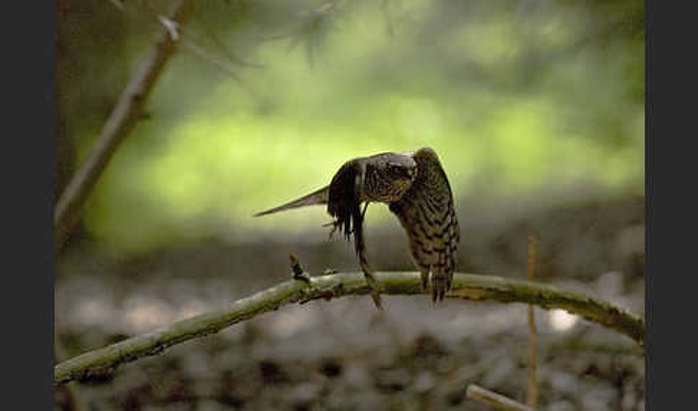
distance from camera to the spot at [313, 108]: 1.60 m
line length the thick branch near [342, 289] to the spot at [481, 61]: 0.42 m
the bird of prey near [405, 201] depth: 1.57 m
